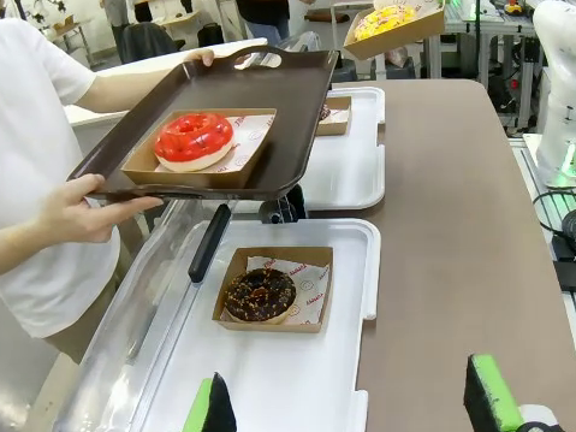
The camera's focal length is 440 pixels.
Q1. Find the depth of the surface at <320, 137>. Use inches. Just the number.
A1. 35

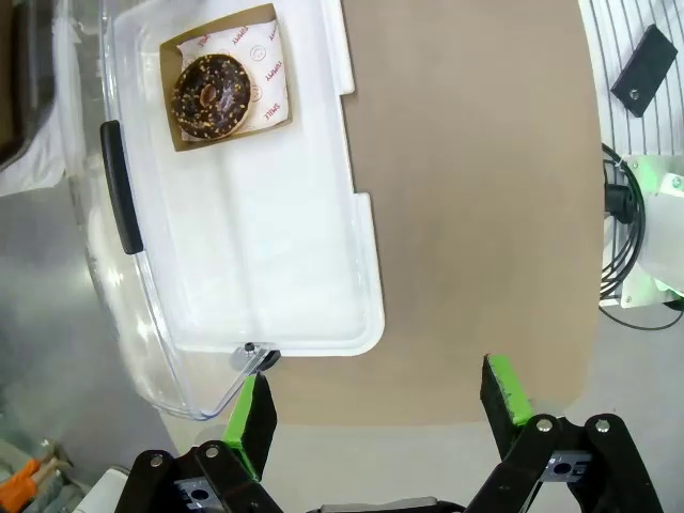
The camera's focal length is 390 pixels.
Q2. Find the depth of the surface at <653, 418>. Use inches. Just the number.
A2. 45

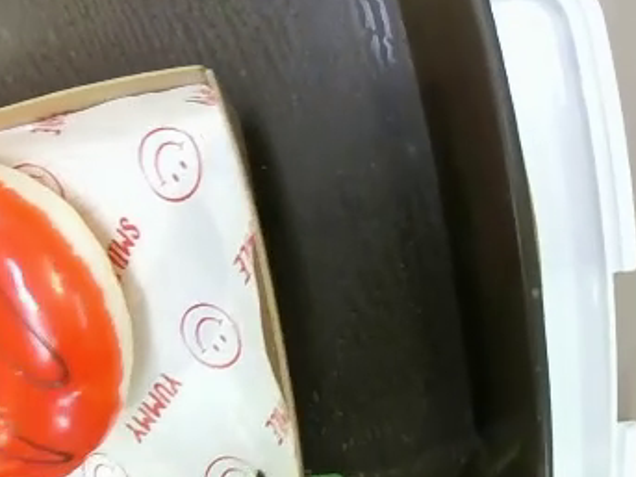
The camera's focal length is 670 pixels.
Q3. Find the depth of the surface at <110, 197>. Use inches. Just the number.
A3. 6

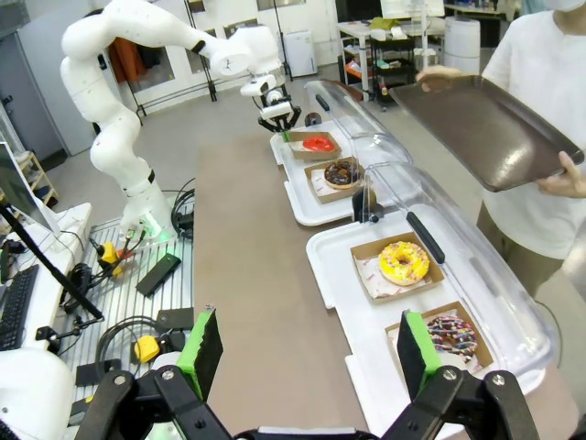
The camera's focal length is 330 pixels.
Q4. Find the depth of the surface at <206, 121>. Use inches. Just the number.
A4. 131

